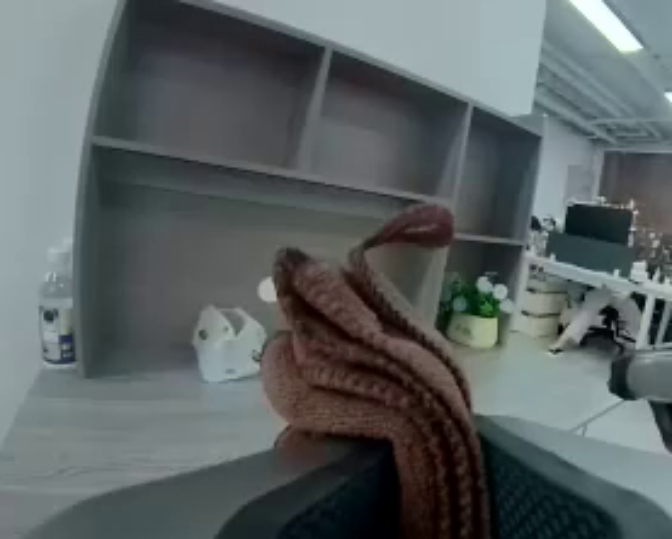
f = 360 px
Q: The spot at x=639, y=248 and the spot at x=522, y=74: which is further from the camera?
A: spot at x=639, y=248
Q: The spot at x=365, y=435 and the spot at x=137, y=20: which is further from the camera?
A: spot at x=137, y=20
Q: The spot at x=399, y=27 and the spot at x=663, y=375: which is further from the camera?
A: spot at x=399, y=27
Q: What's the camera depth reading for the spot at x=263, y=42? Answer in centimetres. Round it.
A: 57
